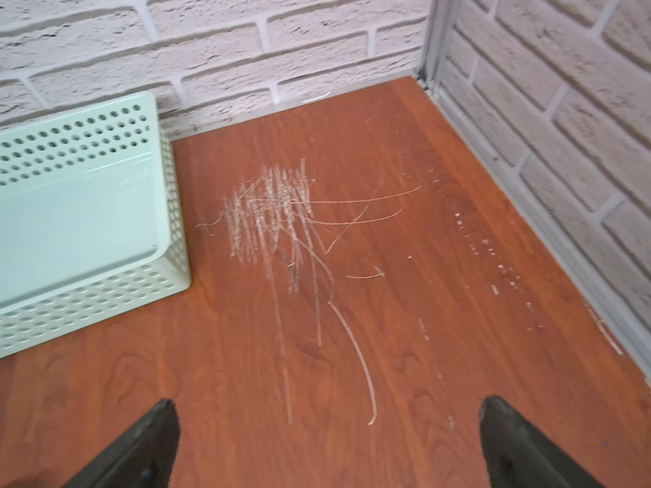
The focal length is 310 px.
How far back from the lens is pixel (438, 156)?
=> 44.4cm.
How much distance separates the camera from pixel (434, 345)?
=> 31.5cm.
Would you say pixel (480, 141) is behind pixel (479, 286), depth-wise, from the camera's view? Yes or no?
=> Yes.
which one is more distant pixel (427, 181) or pixel (355, 122)
=> Pixel (355, 122).
depth of pixel (428, 102)
=> 50.6cm.
How long would a straight line from pixel (355, 122) to pixel (428, 102) be?
=> 12.8cm.
